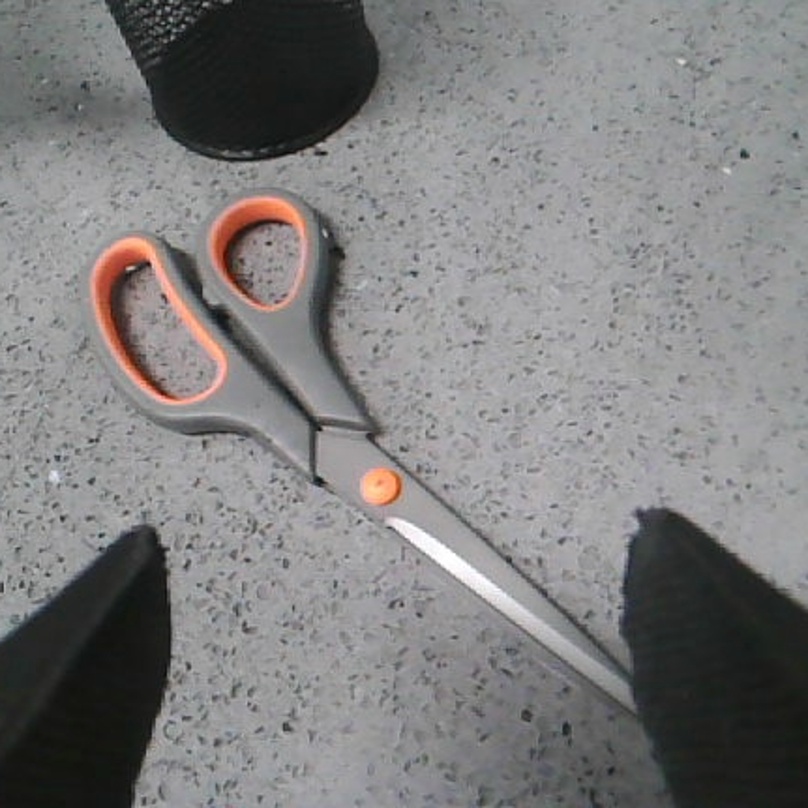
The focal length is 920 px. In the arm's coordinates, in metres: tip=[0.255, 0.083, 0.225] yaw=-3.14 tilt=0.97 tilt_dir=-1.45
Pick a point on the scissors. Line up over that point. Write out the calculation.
Scissors: pixel (276, 390)
Where the gripper would land: (497, 753)
Gap right in the image ~ -0.052 m
Gap up in the image ~ 0.093 m
Image right, in the arm's axes = (cos(yaw), sin(yaw)) = (cos(-3.14), sin(-3.14)) = (-1.000, -0.002)
Image up, in the arm's axes = (-sin(yaw), cos(yaw)) = (0.002, -1.000)
Move = gap right * image right + gap up * image up = -0.052 * (-1.000, -0.002) + 0.093 * (0.002, -1.000) = (0.052, -0.093) m
Target = tip + move = (0.255, 0.083) + (0.052, -0.093) = (0.307, -0.010) m
Length of the move = sqrt(0.052**2 + (-0.093)**2) = 0.107 m
Lined up to begin with (within 0.02 m)? 0.107 >= 0.02, so no
